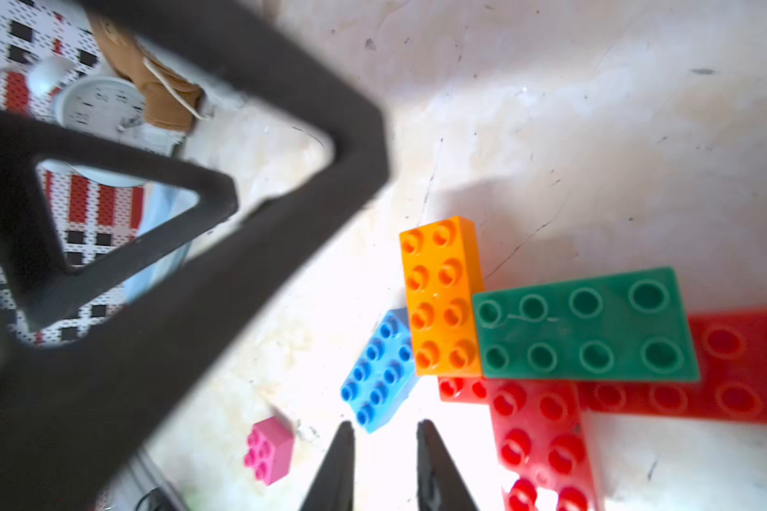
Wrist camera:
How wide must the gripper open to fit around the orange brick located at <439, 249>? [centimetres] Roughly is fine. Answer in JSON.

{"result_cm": 3}

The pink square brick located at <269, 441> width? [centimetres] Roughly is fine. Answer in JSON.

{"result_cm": 3}

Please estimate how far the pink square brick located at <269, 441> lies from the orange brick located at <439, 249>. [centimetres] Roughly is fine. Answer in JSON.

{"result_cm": 20}

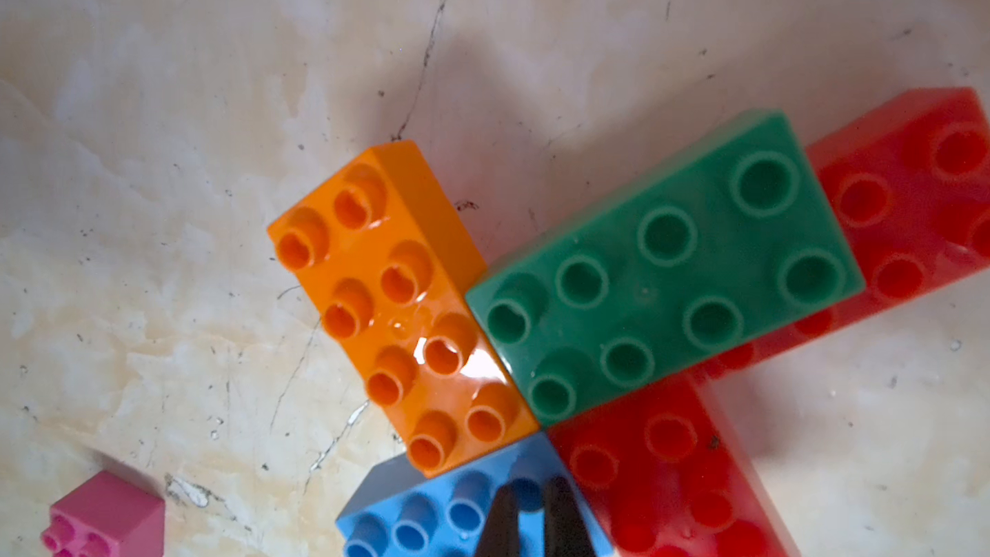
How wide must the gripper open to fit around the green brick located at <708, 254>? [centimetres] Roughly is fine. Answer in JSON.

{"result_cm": 3}

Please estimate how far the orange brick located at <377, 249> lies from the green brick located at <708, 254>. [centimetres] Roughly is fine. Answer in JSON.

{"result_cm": 6}

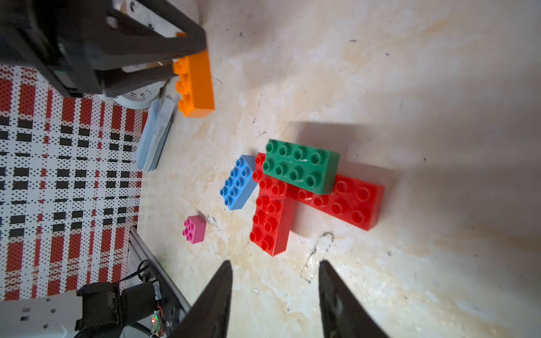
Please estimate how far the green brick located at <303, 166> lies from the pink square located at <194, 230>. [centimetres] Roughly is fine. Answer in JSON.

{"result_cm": 24}

